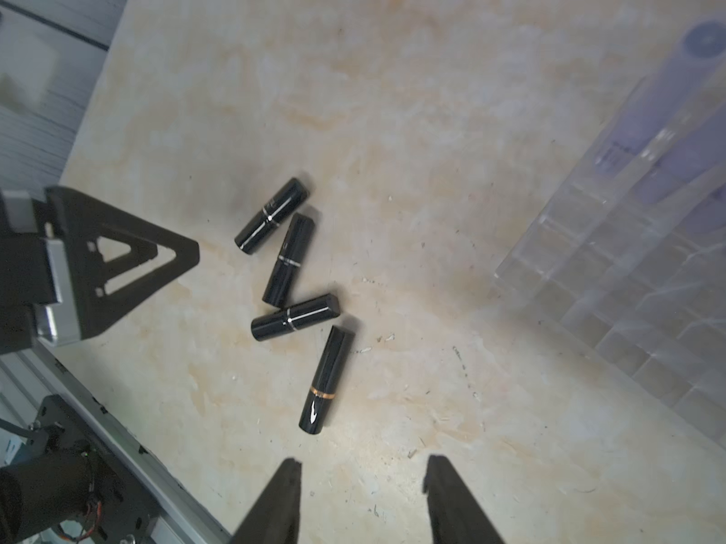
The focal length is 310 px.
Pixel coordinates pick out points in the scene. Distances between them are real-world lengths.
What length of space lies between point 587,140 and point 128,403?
45.7 centimetres

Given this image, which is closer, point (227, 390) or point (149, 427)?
point (227, 390)

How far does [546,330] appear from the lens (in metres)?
0.198

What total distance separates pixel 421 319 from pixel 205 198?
244mm

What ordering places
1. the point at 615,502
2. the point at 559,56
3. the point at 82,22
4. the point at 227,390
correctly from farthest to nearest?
the point at 82,22 → the point at 227,390 → the point at 559,56 → the point at 615,502

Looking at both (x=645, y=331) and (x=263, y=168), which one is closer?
(x=645, y=331)

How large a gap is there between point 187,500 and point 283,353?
16.9cm

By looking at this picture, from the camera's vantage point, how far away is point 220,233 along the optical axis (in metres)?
0.301

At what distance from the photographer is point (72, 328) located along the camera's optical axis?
0.447ft

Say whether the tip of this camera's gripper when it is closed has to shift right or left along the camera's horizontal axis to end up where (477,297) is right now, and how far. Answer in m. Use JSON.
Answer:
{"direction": "right", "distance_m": 0.080}

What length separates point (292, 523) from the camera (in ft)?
0.247

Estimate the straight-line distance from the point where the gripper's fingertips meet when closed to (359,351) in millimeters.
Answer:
146

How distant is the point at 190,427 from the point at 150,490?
7.0 centimetres

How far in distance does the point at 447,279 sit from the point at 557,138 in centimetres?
11.5

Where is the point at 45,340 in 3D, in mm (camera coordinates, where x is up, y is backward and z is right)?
(-28, -133, -140)

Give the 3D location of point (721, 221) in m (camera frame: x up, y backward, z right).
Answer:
(0.027, -0.176, 0.204)

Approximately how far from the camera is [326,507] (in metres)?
0.230

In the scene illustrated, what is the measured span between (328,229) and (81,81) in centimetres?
38.8

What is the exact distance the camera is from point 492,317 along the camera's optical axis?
8.25 inches

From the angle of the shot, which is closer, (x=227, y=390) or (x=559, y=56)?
(x=559, y=56)

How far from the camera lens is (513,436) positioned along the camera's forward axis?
19.5 cm

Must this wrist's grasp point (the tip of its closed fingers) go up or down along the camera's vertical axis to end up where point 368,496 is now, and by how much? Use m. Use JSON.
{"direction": "down", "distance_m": 0.101}

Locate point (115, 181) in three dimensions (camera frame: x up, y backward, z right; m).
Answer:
(0.098, -0.363, -0.290)

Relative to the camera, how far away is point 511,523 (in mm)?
189

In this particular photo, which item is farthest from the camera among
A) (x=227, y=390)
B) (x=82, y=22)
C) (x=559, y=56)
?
(x=82, y=22)

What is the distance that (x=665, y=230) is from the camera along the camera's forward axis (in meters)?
0.184

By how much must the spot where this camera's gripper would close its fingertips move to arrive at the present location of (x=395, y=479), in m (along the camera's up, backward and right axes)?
(-0.086, -0.124, 0.024)
